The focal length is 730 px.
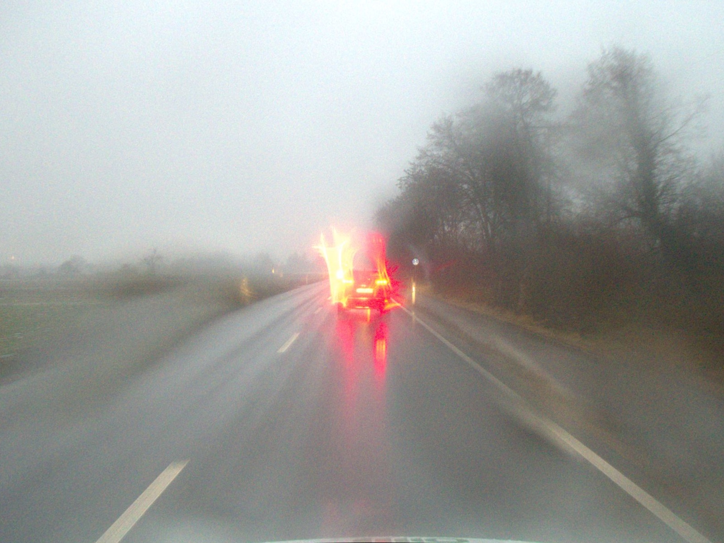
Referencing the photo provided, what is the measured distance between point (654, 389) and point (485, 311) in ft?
70.8

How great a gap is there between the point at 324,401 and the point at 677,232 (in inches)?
1077

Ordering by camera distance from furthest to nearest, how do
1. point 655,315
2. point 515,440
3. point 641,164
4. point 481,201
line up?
point 481,201 > point 641,164 > point 655,315 > point 515,440

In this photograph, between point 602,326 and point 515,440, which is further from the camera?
point 602,326

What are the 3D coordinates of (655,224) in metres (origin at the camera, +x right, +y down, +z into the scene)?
(12.76, -1.93, 31.60)

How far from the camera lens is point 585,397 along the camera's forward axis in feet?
33.4

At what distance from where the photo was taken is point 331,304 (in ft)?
75.3

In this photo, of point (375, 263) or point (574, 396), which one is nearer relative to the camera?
point (574, 396)

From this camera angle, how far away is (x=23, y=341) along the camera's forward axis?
28.9 metres

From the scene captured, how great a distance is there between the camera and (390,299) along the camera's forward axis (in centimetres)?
2303

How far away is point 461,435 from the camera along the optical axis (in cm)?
699

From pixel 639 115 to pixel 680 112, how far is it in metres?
3.36

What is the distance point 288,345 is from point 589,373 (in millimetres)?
5865

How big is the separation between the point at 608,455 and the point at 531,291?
22.6m

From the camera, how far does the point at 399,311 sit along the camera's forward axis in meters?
23.0

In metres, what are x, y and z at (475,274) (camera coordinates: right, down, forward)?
(6.43, 0.18, 41.24)

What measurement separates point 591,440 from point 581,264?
17537 millimetres

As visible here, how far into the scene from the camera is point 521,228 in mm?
46950

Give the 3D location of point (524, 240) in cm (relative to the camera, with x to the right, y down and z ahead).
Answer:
(1046, -188, 4687)

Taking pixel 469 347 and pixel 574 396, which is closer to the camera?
pixel 574 396

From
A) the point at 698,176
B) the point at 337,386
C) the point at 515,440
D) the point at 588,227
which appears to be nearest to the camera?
the point at 515,440

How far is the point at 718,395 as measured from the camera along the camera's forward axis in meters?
10.6

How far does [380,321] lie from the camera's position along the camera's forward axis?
2293cm
